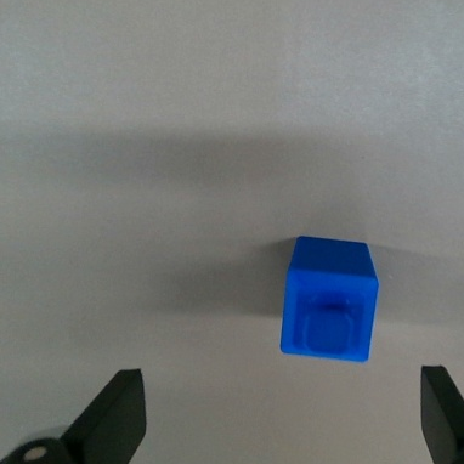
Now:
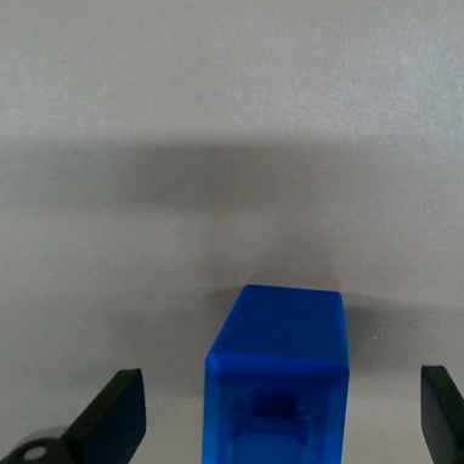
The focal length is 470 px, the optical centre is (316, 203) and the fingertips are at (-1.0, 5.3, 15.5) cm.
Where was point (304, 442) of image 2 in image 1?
[351, 318]
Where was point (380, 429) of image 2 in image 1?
[393, 344]
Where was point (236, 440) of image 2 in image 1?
[310, 314]
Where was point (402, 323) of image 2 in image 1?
[411, 267]
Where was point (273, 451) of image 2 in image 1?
[333, 325]
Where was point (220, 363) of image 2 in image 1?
[296, 276]
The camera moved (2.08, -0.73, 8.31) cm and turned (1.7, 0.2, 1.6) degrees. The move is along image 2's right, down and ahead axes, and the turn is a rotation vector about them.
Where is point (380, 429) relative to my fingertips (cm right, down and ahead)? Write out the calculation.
Match in image 1: (393, 344)
Lens distortion: small
Without the rotation = (393, 344) rotated by (-1.7, -0.2, -1.6) degrees = (396, 357)
Shift in y = 357 − 429 = -72 px
Pixels from centre = 357 − 203 = 154 px
Depth = (focal length × move down − pixels from centre × move ahead) ÷ shift = (470 × (-0.73) − 154 × 8.31) ÷ (-72) = (-343.1 − 1279.74) ÷ (-72) = -1622.84 ÷ (-72) = 22.5 cm
Right of the camera = (x − centre x) × depth ÷ focal length = (380 − 316) × 22.5 ÷ 470 = 3.1 cm
Down from the camera = (y − centre y) × depth ÷ focal length = (429 − 203) × 22.5 ÷ 470 = 10.8 cm
From the fingertips = (right, down, depth) − fingertips = (3.1, 10.8, 22.5) − (-1.0, 5.3, 15.5) = (4.1, 5.5, 7.0) cm
Between the fingers? no
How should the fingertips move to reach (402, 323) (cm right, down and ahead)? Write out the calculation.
Match in image 1: (411, 267)
Lens distortion: small
Without the rotation = (411, 267) rotated by (-1.7, -0.2, -1.6) degrees = (412, 279)
Shift in y = 279 − 323 = -44 px
Pixels from centre = 279 − 203 = 76 px
Depth = (focal length × move down − pixels from centre × move ahead) ÷ shift = (470 × (-0.73) − 76 × 8.31) ÷ (-44) = (-343.1 − 631.56) ÷ (-44) = -974.66 ÷ (-44) = 22.2 cm
Right of the camera = (x − centre x) × depth ÷ focal length = (402 − 316) × 22.2 ÷ 470 = 4.1 cm
Down from the camera = (y − centre y) × depth ÷ focal length = (323 − 203) × 22.2 ÷ 470 = 5.7 cm
From the fingertips = (right, down, depth) − fingertips = (4.1, 5.7, 22.2) − (-1.0, 5.3, 15.5) = (5.1, 0.4, 6.7) cm
Between the fingers? no
